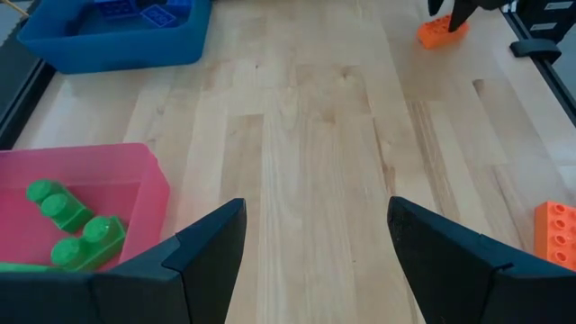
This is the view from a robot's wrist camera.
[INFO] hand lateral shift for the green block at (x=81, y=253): Left 21.5 centimetres.
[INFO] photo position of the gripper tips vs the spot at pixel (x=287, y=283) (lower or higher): Higher.
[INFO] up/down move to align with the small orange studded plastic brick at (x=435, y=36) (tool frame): Up 8.7 centimetres.
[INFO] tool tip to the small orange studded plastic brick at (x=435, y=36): 41.7 centimetres.
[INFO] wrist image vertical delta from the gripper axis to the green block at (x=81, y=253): Down 12.2 centimetres.
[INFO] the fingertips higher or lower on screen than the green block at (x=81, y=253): Higher.
